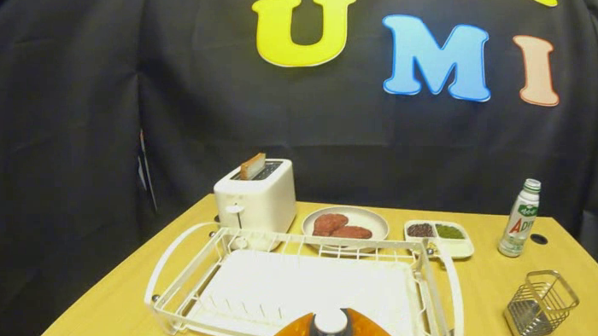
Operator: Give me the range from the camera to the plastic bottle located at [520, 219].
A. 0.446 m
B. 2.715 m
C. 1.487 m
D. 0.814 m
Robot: A
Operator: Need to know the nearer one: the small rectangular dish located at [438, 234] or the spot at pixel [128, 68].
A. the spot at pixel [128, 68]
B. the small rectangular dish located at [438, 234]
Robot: B
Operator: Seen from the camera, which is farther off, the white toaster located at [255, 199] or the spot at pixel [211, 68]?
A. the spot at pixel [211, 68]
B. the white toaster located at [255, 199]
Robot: A
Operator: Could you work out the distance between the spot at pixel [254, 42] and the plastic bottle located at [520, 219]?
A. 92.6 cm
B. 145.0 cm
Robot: A
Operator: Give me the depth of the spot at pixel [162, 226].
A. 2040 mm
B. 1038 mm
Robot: B
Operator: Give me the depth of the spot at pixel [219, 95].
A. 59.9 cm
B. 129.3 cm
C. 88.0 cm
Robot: C
